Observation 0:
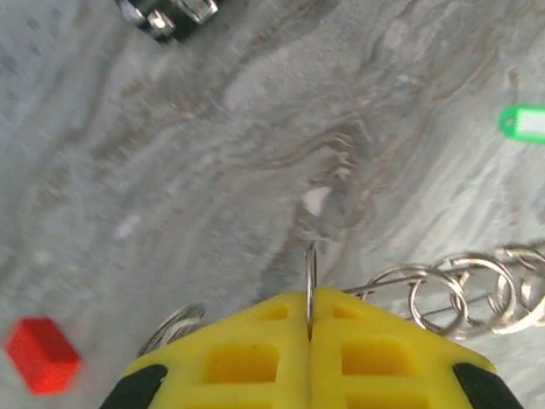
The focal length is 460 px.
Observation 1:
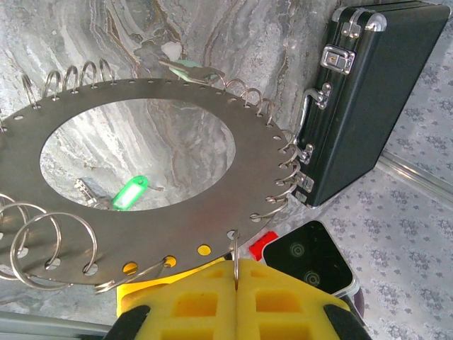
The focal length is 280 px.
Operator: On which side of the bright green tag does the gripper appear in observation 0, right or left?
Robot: Left.
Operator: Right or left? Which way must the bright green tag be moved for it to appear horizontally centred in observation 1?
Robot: Right.
